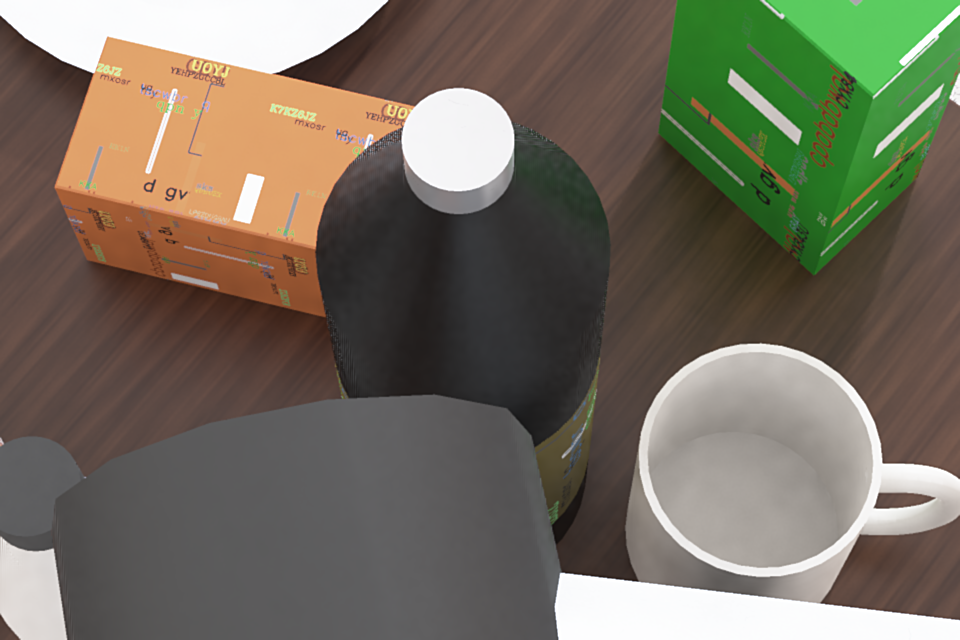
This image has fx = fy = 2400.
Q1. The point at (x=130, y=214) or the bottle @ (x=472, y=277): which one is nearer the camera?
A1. the bottle @ (x=472, y=277)

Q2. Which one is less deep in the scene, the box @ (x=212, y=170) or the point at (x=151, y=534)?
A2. the point at (x=151, y=534)

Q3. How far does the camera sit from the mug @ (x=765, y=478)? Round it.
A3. 93 centimeters

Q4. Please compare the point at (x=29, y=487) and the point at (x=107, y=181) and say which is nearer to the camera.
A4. the point at (x=29, y=487)

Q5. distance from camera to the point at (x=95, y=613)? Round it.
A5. 50 centimeters

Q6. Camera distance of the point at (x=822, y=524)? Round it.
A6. 92 centimeters

